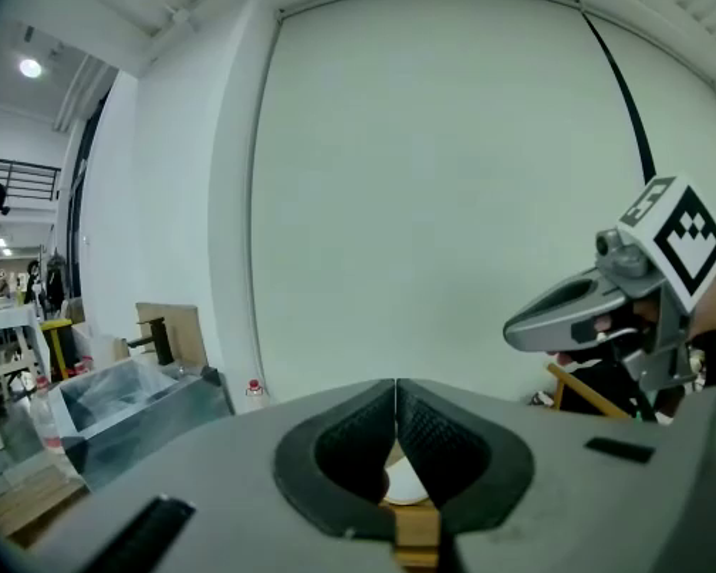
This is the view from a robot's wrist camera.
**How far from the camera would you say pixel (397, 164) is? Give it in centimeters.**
64 cm

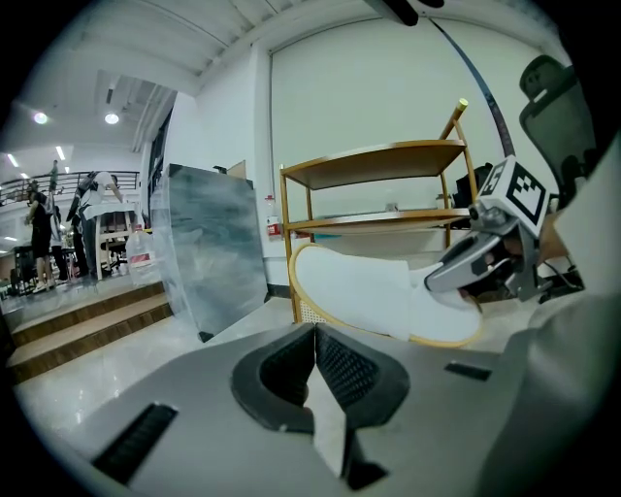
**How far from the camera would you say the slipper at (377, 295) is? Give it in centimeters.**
16 cm

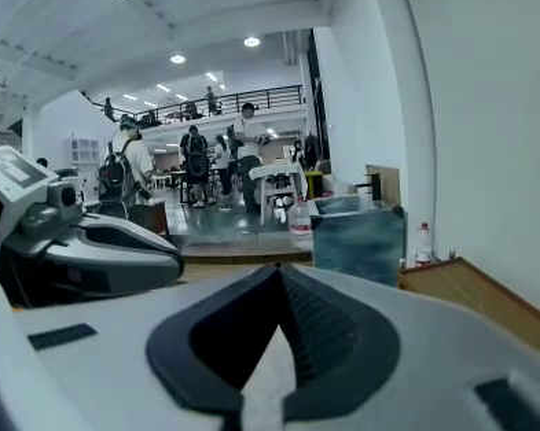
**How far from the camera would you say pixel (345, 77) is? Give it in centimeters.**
172 cm

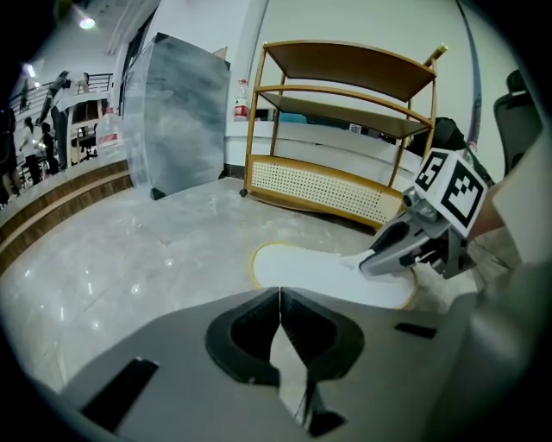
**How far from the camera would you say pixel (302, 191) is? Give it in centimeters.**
48 cm

